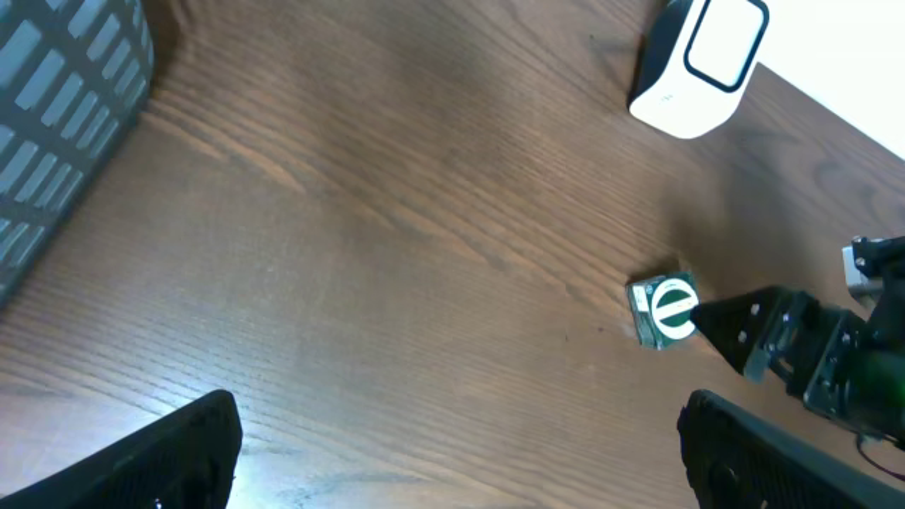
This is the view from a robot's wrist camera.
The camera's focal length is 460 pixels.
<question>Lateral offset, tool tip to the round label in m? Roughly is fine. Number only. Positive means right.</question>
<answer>0.21</answer>
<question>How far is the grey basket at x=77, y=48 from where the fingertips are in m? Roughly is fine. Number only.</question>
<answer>0.23</answer>
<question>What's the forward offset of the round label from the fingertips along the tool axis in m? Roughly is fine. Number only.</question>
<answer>0.30</answer>
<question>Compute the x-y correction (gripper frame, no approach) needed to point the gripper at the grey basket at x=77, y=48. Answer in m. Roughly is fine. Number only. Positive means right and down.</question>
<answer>-0.17, -0.07</answer>
